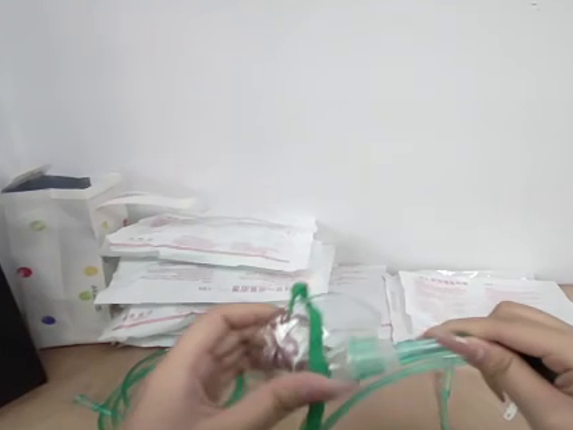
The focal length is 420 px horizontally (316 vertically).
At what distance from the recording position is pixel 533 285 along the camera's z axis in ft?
2.04

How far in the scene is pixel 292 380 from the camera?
0.19 metres

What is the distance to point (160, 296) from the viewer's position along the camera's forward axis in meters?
0.53

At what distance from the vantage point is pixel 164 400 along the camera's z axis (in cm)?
19.9

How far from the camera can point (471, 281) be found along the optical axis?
0.63m

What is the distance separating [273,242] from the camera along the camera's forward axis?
0.56m

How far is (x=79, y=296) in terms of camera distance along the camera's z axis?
0.58 meters

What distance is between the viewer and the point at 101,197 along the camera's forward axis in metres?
0.54
